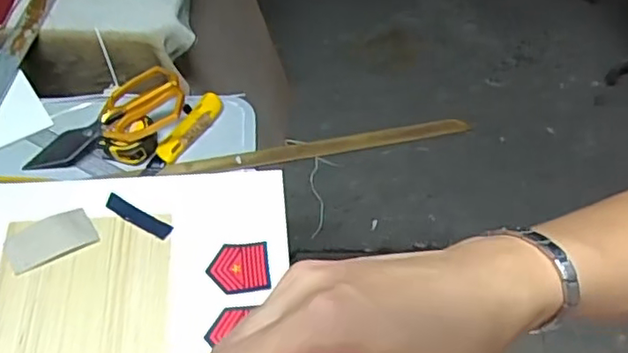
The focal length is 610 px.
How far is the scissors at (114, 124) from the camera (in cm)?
80.0
